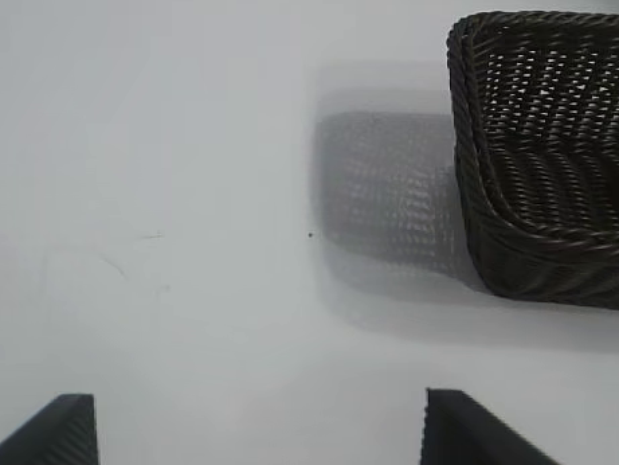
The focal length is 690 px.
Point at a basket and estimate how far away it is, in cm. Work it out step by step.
Location: (569, 102)
Edge pixels: (567, 14), (567, 303)
Size in the image = 303 − 14 = 289 px
Actual size ≈ 19.0 cm
Depth = focal length × actual size ÷ size in the image = 690 × 19.0 ÷ 289 = 45.4 cm
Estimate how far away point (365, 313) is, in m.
0.424
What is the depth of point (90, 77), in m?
0.560
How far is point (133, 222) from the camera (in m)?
0.464
